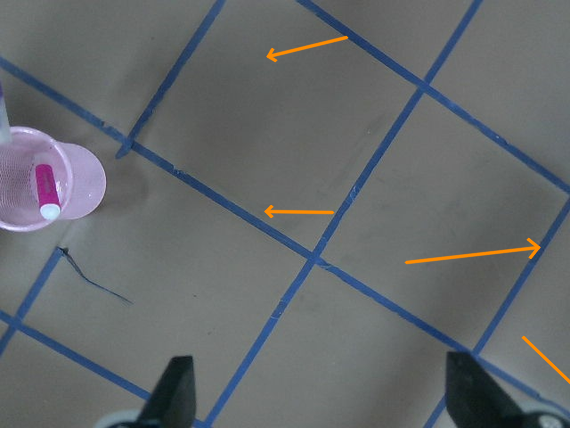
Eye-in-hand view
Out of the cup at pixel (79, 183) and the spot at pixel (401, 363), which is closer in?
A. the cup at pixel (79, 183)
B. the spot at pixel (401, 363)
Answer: A. the cup at pixel (79, 183)
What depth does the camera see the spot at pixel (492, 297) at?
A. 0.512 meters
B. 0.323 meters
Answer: A. 0.512 meters
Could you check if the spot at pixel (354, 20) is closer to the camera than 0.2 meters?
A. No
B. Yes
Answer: A. No
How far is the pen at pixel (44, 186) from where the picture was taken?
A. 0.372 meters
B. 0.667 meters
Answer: A. 0.372 meters
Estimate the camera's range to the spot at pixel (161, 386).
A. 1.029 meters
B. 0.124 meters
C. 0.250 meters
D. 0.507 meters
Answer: B. 0.124 meters
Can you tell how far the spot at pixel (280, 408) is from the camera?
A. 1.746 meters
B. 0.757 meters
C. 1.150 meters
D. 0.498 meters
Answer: D. 0.498 meters
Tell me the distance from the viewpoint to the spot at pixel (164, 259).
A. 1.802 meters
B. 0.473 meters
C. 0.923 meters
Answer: B. 0.473 meters
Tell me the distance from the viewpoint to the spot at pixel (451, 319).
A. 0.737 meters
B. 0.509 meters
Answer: B. 0.509 meters
